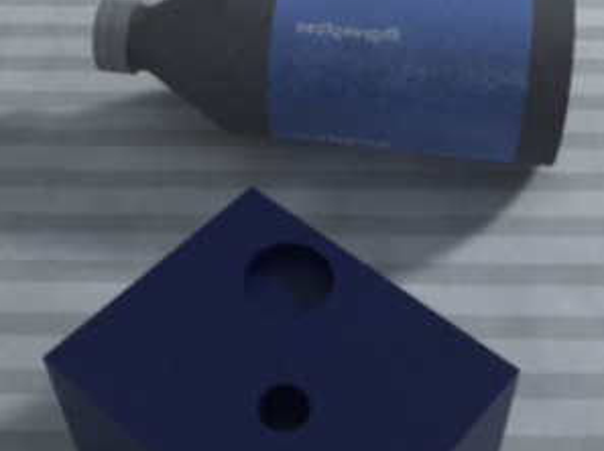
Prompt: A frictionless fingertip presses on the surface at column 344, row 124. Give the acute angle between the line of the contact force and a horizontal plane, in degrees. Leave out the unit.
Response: 6

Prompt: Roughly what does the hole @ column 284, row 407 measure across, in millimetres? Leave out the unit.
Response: 14

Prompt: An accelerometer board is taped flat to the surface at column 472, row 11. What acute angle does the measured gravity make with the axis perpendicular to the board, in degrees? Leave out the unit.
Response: 11

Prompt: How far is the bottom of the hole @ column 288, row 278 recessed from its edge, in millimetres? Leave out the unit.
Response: 7

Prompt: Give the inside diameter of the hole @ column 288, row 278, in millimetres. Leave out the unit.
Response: 26

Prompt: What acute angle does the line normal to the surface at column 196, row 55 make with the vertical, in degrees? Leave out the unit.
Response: 63

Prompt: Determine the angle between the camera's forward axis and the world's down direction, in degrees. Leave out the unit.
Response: 39

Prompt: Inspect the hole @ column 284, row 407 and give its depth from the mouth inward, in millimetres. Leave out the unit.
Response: 12

